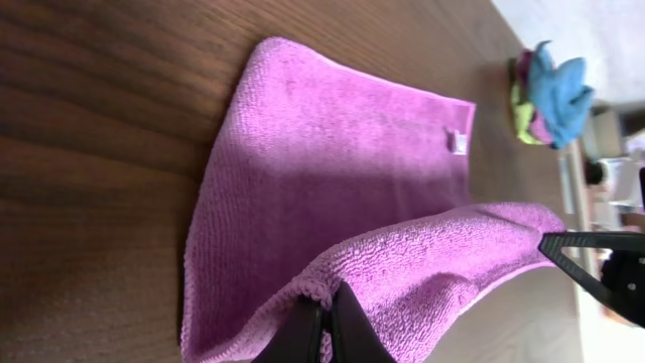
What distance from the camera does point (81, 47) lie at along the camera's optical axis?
0.120 m

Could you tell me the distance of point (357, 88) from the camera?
0.229 m

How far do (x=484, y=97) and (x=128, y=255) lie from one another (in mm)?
469

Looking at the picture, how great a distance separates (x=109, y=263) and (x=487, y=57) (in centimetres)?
53.8

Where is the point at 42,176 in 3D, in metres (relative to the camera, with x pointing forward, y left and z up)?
(0.108, 0.094, 0.002)

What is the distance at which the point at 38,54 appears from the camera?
0.364ft

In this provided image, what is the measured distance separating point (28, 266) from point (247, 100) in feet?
0.349

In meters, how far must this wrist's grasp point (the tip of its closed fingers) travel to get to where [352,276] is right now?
0.030

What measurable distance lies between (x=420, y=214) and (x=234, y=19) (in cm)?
19.3

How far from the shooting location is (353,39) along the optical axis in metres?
0.245

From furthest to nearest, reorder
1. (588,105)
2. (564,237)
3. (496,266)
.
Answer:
(588,105)
(564,237)
(496,266)

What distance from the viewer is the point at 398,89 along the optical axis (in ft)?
0.856

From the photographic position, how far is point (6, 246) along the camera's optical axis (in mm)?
100

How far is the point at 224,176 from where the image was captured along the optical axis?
0.496ft

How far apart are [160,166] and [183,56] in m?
0.052

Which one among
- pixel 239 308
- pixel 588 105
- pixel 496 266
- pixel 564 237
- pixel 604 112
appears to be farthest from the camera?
pixel 604 112

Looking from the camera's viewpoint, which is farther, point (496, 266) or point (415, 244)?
point (496, 266)

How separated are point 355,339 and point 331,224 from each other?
13.5 cm

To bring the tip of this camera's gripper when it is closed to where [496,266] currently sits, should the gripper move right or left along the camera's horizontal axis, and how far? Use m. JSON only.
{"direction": "right", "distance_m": 0.122}

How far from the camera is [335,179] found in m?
0.202

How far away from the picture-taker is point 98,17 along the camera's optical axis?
0.410 feet

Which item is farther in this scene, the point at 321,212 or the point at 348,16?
the point at 348,16

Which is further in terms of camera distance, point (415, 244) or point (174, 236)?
point (415, 244)

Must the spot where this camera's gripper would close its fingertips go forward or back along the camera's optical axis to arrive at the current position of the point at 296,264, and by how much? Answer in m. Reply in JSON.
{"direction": "forward", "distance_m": 0.079}

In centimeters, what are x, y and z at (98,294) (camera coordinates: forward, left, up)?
(11.5, 8.0, -4.0)

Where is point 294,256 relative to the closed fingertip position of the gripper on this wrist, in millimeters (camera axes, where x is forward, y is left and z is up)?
(79, 15, -6)

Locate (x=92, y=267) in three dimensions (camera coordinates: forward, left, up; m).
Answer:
(0.115, 0.082, -0.030)
